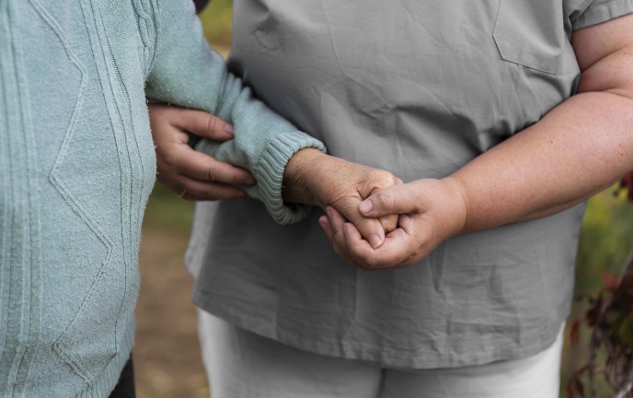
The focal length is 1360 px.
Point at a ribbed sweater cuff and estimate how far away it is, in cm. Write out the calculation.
Location: (275, 175)
Opposite edges: (276, 221), (287, 133)
Size in pixels = sqrt((287 - 276)^2 + (221 - 133)^2) = 89 px
True size: about 10.0 cm
Depth = focal length * true size / size in pixels = 1360 * 10.0 / 89 = 152.8 cm
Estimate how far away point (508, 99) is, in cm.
151.4
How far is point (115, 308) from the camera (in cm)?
138.8
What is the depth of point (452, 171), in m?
1.54
